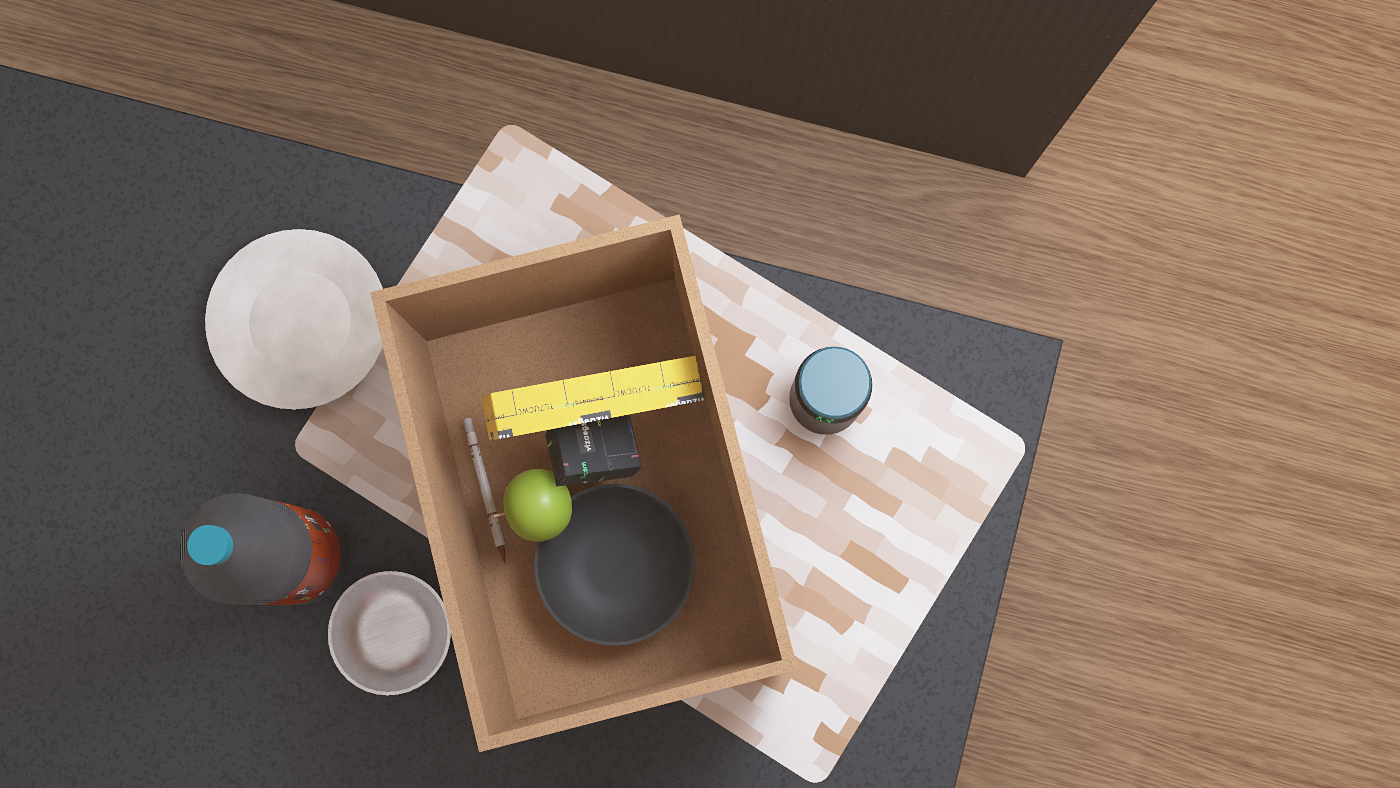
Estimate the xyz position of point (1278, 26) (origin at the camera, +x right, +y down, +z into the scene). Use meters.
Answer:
(0.793, -0.504, 2.409)

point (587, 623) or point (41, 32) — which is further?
point (41, 32)

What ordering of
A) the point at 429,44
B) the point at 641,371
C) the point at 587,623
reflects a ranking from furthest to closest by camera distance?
the point at 429,44 → the point at 587,623 → the point at 641,371

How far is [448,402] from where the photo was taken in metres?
1.639

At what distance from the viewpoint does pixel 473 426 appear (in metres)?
1.636

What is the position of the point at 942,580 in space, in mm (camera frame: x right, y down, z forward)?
(224, 172, 1621)

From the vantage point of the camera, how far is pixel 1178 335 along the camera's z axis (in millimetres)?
2358

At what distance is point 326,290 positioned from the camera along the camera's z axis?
1.651 metres

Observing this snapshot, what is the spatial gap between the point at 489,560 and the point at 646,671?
177 mm

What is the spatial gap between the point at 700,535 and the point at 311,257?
44.8 centimetres

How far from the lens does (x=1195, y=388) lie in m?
2.349

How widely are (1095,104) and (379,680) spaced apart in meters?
1.326

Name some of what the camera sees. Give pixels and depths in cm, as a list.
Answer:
- bottle (262, 552): 136.6 cm
- bowl (389, 633): 161.3 cm

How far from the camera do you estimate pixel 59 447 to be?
1638mm

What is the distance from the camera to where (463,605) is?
56.52 inches

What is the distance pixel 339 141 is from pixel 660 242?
3.429 ft

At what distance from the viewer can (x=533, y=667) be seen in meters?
1.609

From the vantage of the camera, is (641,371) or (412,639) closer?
(641,371)
